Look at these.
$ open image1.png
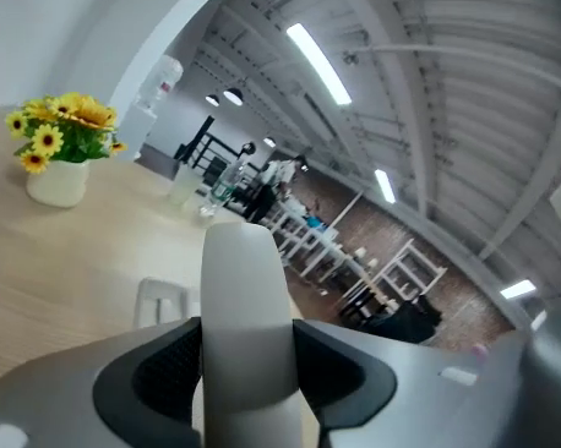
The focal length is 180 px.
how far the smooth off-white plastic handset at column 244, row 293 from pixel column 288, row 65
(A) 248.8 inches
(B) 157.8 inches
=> (B)
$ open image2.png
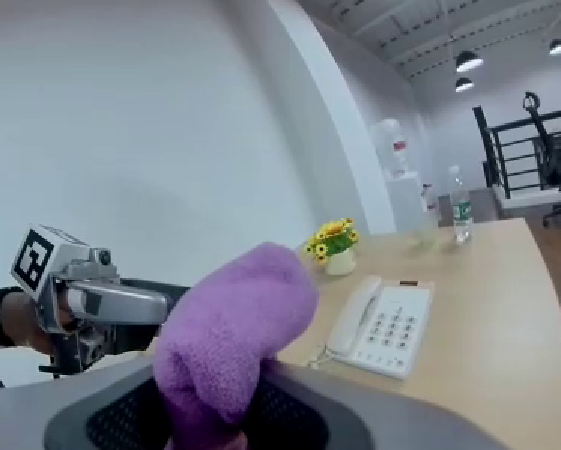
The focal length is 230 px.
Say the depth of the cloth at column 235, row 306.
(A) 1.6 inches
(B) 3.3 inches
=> (B)
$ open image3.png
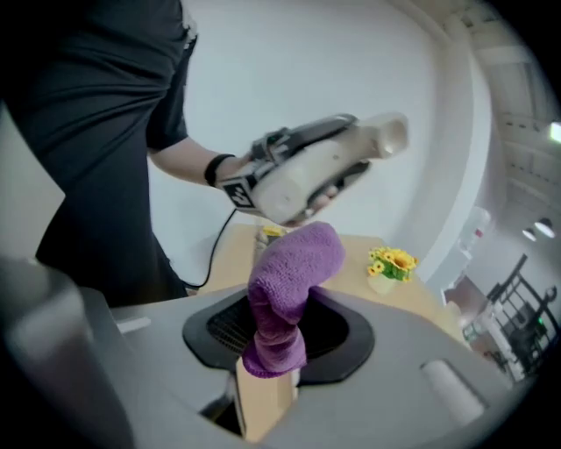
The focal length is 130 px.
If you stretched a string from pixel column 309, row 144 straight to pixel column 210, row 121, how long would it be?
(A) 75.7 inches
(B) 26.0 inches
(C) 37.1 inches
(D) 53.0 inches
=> (B)
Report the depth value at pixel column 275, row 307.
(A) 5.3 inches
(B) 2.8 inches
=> (B)
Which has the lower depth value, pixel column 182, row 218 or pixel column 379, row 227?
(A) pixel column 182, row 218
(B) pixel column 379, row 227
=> (A)
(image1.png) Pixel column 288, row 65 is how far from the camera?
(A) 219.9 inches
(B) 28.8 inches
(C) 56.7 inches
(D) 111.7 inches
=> (D)
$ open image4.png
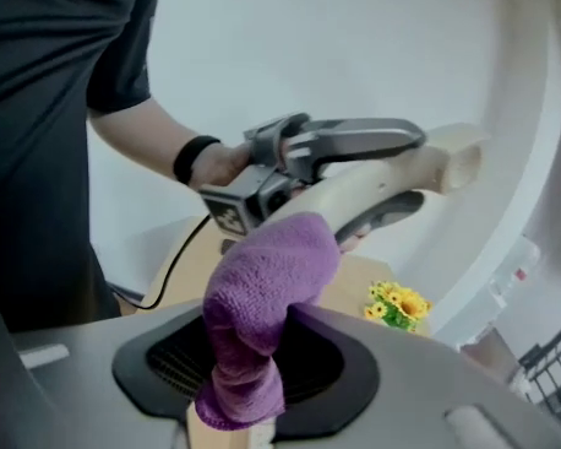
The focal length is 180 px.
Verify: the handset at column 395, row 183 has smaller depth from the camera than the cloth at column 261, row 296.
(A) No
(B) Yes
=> (A)
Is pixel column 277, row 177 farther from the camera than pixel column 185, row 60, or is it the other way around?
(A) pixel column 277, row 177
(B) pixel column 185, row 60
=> (B)
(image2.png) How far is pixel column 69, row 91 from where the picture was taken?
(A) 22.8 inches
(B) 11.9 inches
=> (A)
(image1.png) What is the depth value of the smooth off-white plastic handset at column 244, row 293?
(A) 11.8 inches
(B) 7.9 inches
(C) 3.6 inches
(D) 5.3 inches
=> (C)
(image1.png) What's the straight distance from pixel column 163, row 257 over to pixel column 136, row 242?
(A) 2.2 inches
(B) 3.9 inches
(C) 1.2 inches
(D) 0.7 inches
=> (A)
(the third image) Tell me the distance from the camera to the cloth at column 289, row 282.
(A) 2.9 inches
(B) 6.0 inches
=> (A)
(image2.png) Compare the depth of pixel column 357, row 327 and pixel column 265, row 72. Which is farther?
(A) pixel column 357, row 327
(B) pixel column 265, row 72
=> (B)
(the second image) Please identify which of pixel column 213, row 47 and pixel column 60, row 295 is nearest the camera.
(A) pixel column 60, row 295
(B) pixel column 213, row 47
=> (A)
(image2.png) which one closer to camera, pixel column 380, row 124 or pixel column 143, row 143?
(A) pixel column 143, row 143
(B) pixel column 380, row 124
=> (A)
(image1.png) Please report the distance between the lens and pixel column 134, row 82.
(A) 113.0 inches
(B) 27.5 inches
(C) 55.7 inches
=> (B)
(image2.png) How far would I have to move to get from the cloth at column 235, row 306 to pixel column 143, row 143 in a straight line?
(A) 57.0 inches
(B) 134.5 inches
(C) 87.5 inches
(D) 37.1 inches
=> (D)
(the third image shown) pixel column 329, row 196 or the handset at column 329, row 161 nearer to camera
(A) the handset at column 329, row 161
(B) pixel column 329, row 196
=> (A)
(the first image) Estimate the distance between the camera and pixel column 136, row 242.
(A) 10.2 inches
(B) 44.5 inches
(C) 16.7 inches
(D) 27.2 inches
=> (A)
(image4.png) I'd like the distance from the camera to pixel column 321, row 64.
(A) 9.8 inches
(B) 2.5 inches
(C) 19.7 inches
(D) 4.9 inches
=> (C)
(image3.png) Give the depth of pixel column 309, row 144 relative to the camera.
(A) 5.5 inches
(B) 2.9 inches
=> (A)
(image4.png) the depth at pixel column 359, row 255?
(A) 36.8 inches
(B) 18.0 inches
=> (A)
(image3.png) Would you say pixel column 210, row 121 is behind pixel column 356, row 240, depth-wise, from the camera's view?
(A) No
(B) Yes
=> (A)
